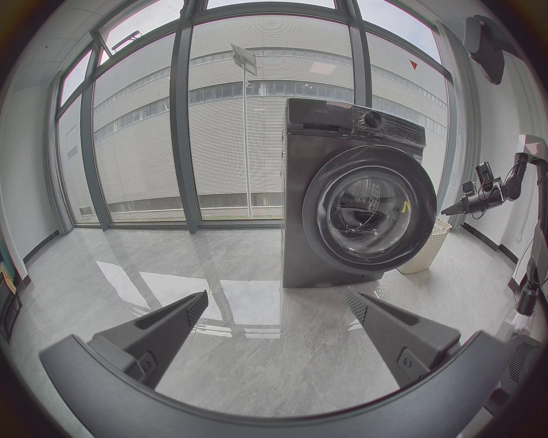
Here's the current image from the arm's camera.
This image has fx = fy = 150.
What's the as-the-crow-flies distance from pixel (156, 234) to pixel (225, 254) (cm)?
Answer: 85.5 cm
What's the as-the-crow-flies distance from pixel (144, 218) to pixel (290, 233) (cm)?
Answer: 173.4 cm
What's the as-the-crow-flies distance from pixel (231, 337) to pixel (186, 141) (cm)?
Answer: 135.9 cm
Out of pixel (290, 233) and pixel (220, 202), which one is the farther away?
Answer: pixel (220, 202)
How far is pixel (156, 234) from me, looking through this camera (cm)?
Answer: 123.1 cm
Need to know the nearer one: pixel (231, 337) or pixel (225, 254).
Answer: pixel (231, 337)
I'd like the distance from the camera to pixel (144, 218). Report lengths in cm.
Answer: 136.2 cm
